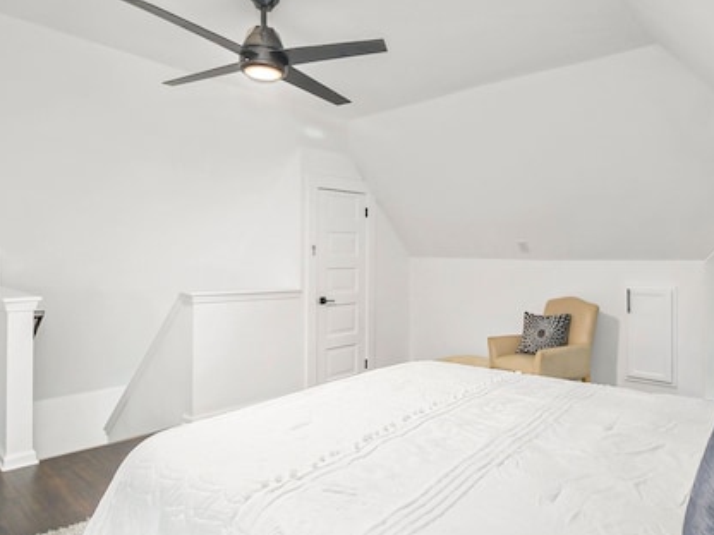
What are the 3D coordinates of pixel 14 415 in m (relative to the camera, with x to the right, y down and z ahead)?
(-1.89, 0.82, 3.08)

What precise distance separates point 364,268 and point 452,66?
234 cm

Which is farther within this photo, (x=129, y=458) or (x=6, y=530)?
(x=6, y=530)

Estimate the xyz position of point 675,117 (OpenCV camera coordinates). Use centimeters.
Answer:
(206, -97, 307)

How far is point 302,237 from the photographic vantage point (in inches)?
184

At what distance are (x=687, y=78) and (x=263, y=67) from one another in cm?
249

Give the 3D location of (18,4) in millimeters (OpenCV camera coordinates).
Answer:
(-1894, -1489, 2989)

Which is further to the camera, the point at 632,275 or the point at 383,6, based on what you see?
the point at 632,275

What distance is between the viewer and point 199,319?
12.3 feet

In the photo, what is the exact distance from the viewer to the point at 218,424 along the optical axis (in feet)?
5.58

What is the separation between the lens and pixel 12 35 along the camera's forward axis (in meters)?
3.21

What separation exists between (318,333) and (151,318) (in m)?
1.38

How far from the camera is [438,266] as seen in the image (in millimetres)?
5489

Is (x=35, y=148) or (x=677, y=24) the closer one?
(x=677, y=24)

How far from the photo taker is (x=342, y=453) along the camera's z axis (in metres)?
1.44

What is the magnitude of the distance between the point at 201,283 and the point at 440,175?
7.36 ft

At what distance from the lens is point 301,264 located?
4644mm

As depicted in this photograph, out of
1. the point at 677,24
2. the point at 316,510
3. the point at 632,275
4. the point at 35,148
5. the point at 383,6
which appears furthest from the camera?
the point at 632,275

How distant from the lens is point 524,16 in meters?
2.65

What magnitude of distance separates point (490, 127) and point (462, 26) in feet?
4.02

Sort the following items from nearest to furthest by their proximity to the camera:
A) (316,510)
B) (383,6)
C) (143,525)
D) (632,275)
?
(316,510)
(143,525)
(383,6)
(632,275)

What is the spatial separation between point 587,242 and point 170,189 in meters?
3.44

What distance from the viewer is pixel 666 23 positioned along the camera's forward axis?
7.37 ft
